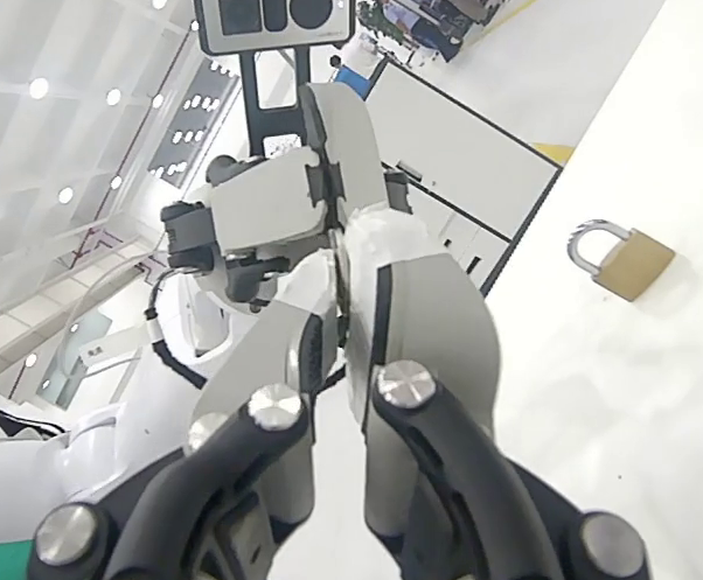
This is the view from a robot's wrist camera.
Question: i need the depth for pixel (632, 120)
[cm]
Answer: 50.6cm

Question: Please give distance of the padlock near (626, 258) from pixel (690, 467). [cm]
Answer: 14.2cm

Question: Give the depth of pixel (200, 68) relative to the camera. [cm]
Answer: 564.4cm

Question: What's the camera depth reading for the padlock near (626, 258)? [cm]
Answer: 37.3cm

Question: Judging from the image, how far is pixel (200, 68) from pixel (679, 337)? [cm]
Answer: 608.1cm

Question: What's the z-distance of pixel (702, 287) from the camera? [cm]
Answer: 33.0cm

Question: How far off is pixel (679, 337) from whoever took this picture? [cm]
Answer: 33.1cm

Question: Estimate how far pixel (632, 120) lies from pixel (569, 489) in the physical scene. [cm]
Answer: 33.7cm

